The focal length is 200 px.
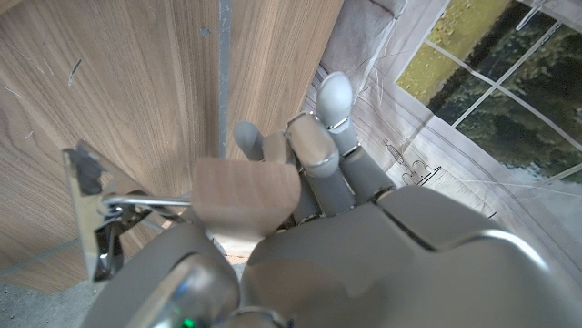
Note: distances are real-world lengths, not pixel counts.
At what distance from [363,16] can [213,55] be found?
306 mm

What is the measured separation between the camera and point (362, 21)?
16.30 inches

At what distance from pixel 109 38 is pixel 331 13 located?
1.274 ft

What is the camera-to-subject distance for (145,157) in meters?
0.404

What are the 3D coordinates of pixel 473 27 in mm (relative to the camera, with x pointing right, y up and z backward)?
(269, 187, -293)

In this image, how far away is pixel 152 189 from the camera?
1.577 feet

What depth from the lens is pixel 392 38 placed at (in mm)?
380

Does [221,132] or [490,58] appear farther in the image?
[221,132]

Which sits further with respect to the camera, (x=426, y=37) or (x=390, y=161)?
(x=390, y=161)

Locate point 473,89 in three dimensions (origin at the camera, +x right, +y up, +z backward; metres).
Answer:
(0.288, 0.112, -0.312)

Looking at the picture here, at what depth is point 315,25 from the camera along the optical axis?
42.3 cm

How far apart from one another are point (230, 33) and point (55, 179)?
14.16 inches

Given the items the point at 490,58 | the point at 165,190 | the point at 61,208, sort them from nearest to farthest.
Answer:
1. the point at 490,58
2. the point at 61,208
3. the point at 165,190

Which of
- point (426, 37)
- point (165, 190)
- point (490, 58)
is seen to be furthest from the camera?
point (165, 190)

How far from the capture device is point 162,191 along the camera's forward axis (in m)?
0.511

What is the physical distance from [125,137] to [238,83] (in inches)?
8.63

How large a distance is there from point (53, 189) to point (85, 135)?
11.9 centimetres

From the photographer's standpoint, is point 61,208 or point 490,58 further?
point 61,208

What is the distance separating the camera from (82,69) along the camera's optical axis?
0.251 metres

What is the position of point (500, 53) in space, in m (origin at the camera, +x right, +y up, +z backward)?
(0.293, 0.145, -0.278)

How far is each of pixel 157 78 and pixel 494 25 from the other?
0.485m

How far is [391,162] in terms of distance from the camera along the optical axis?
47.9 cm

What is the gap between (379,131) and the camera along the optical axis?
1.559 feet
